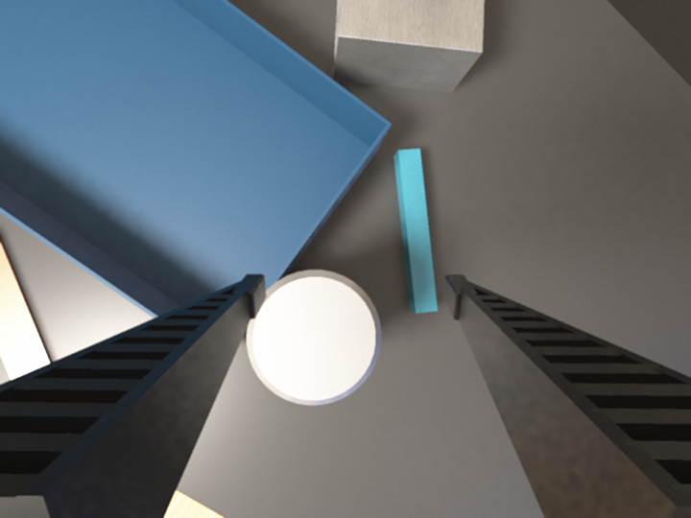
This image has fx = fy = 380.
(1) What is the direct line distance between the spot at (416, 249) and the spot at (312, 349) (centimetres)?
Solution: Around 14 cm.
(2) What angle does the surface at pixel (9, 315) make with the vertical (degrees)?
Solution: Around 90°.
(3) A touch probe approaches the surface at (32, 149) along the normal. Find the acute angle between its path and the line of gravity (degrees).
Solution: Around 0°.
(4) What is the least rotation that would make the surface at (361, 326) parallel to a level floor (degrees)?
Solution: Around 0°.
